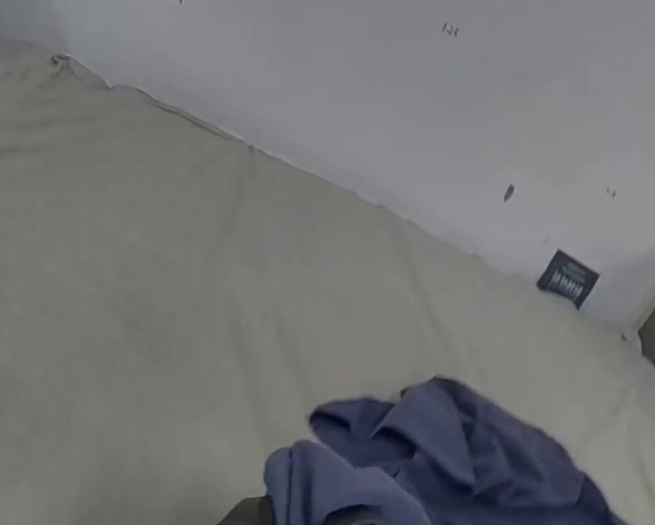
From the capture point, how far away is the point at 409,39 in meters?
1.094

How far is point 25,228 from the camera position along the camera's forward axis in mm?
396

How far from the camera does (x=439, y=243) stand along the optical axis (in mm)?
1090

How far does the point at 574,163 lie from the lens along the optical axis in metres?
1.192

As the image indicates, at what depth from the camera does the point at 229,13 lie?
1077 mm

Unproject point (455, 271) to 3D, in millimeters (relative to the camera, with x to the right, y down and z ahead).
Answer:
(258, 17, 954)

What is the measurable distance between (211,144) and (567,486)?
0.826 meters

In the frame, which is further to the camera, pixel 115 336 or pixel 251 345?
pixel 251 345

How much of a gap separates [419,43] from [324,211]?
54.7cm

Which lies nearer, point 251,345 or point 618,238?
point 251,345

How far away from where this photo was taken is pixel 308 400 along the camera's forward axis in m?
0.396

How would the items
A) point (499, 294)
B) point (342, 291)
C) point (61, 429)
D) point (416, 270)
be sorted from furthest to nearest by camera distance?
1. point (499, 294)
2. point (416, 270)
3. point (342, 291)
4. point (61, 429)

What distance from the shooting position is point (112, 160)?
2.035ft

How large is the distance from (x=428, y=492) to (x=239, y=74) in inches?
41.90

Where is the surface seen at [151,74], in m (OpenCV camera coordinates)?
(-0.446, -0.493, 1.135)

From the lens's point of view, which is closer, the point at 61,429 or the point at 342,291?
the point at 61,429

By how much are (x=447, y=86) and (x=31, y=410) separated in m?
1.137

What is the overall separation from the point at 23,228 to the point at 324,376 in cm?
31.8

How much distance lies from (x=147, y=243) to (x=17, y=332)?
20.2 cm

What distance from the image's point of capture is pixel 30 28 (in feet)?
3.532

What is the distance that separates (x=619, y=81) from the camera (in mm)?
1098

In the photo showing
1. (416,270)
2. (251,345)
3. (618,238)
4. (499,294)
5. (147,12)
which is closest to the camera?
(251,345)

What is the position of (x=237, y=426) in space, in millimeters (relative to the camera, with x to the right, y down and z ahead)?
(-64, 119, 333)
